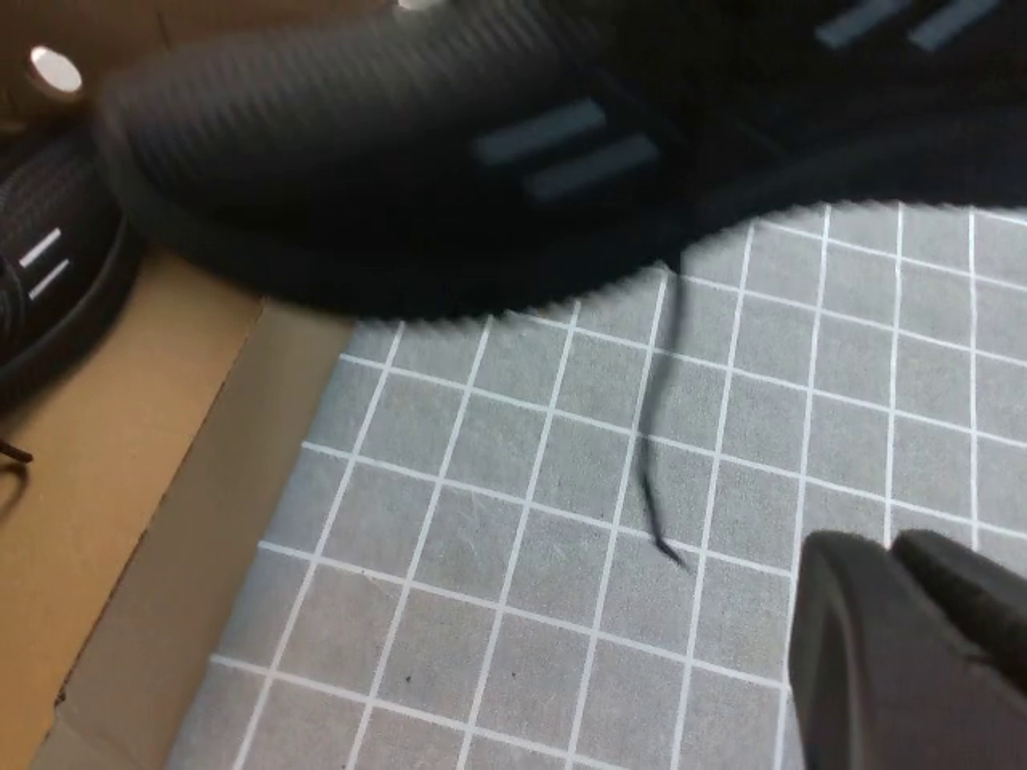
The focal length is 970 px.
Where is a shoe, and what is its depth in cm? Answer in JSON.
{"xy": [69, 247], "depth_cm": 40.6}
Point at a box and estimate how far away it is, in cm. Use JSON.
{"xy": [166, 441], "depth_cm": 41.5}
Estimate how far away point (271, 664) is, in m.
0.38
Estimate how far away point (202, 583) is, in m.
0.33
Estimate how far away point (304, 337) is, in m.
0.36
